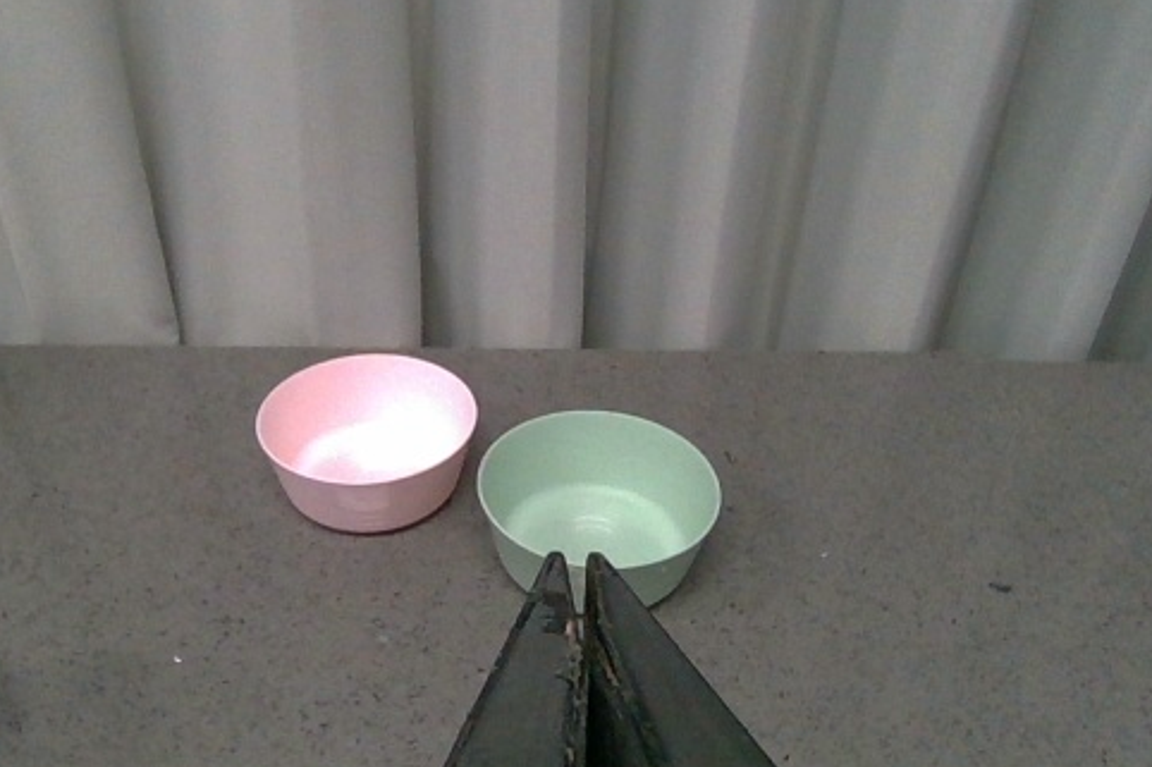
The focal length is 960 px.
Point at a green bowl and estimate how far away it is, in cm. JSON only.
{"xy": [601, 495], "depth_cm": 51.8}
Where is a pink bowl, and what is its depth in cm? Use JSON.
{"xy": [369, 438], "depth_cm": 56.6}
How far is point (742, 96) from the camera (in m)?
0.58
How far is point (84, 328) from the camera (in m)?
0.67
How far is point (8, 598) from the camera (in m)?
0.47
